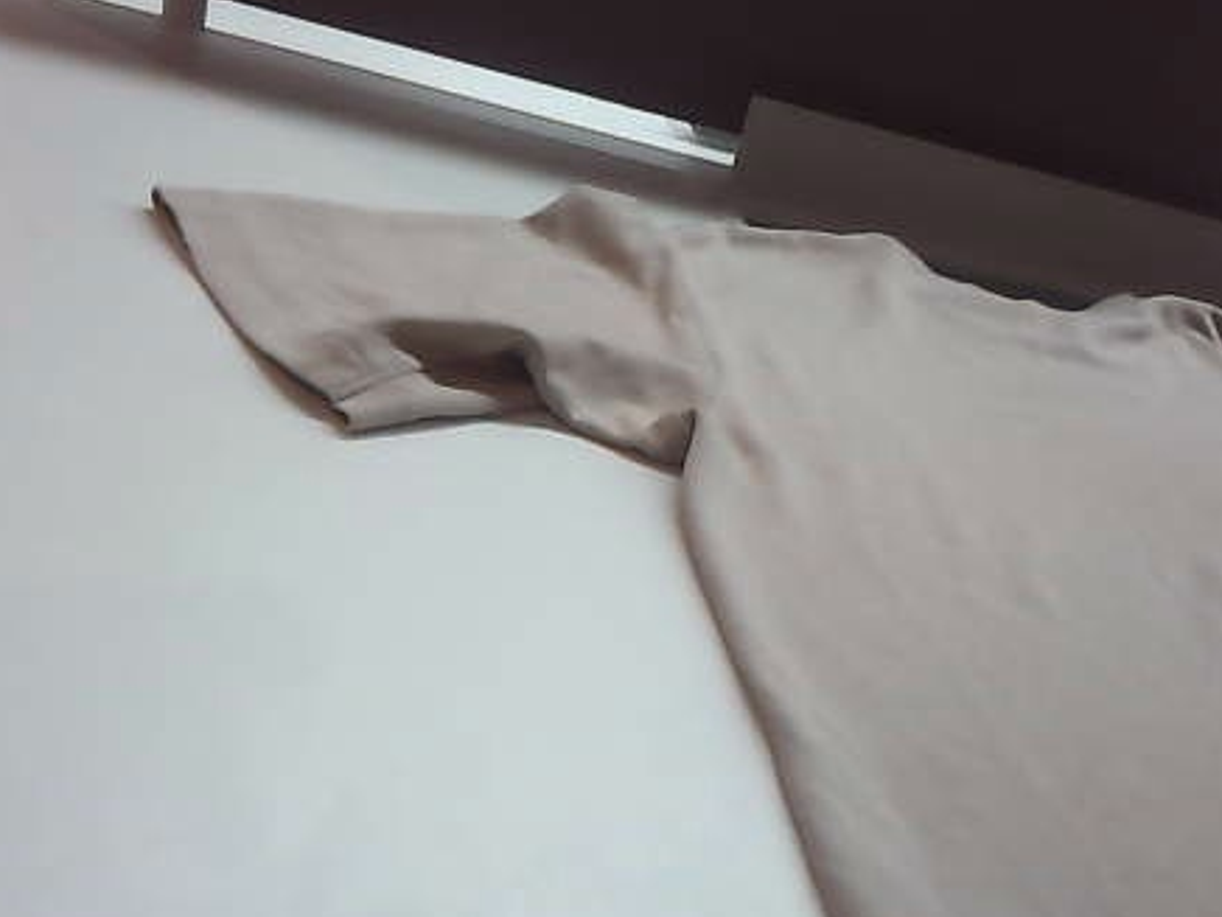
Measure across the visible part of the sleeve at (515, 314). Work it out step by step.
Physical size ≈ 20.3 cm
Edge pixels: (202, 281), (690, 333)
Size in pixels = √((690 − 202)² + (333 − 281)²) = 491 px
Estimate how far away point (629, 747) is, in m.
0.331
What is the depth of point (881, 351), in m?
0.605
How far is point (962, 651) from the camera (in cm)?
40.8
